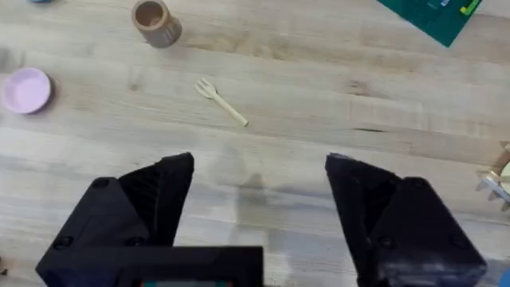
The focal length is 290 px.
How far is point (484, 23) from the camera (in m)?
0.522
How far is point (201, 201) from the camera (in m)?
0.469
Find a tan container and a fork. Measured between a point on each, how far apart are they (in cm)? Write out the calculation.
Tan container: pixel (160, 28), depth ≈ 45.8 cm
Fork: pixel (204, 87), depth ≈ 49.7 cm
Offset across the image ≈ 10.6 cm
Depth offset = 49.7 - 45.8 = 3.9 cm
Straight-line distance = √(offset across the image² + depth offset²) = √(10.6² + 3.9²) = 11.3 cm
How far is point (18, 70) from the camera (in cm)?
48.7
